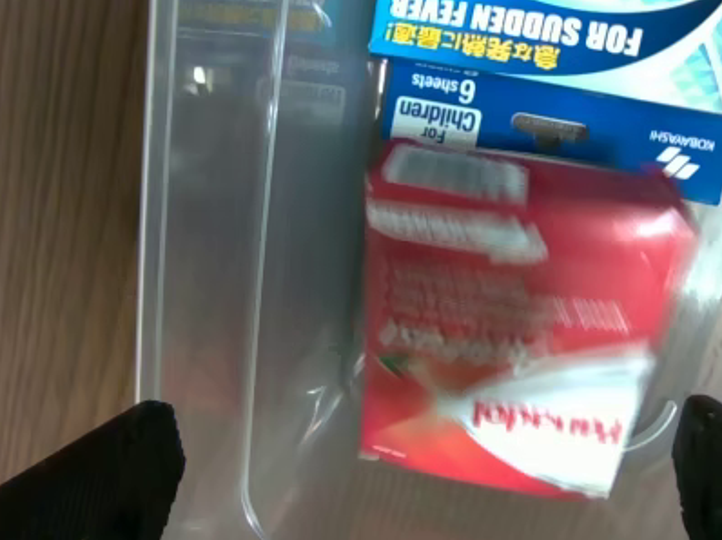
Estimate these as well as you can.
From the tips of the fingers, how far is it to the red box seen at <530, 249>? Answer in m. about 0.052 m
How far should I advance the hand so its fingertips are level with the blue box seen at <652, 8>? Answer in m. about 0.073 m
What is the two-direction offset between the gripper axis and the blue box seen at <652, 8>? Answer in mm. right by 56 mm, up by 57 mm
